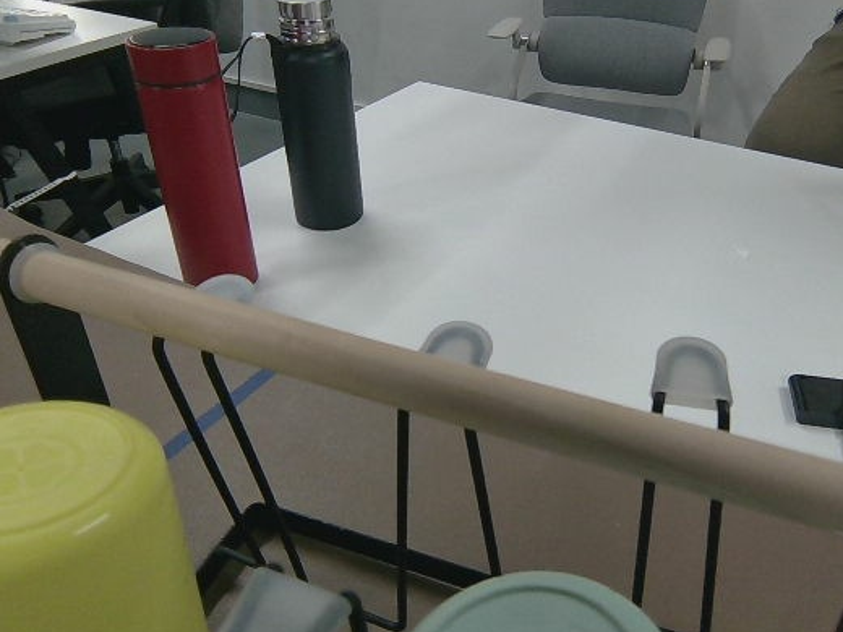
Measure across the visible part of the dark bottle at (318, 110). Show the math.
Real size ≈ 6.7 cm
Edges: (281, 116), (352, 105)
Size in pixels = √((352 − 281)² + (116 − 105)²) = 72 px
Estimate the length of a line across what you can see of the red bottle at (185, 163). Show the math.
Real size ≈ 6.2 cm
Edges: (156, 169), (235, 153)
Size in pixels = √((235 − 156)² + (169 − 153)²) = 81 px
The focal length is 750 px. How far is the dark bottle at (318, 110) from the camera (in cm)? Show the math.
Depth = focal length × real size / size in pixels = 750 × 6.7 / 72 = 69.8 cm
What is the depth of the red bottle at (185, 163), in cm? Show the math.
Depth = focal length × real size / size in pixels = 750 × 6.2 / 81 = 57.4 cm
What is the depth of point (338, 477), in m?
0.371
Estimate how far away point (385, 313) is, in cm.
66.1
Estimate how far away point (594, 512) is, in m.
0.357
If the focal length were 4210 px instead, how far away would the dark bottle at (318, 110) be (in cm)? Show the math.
Depth = focal length × real size / size in pixels = 4210 × 6.7 / 72 = 391.8 cm
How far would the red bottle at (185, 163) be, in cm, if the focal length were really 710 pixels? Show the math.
Depth = focal length × real size / size in pixels = 710 × 6.2 / 81 = 54.3 cm
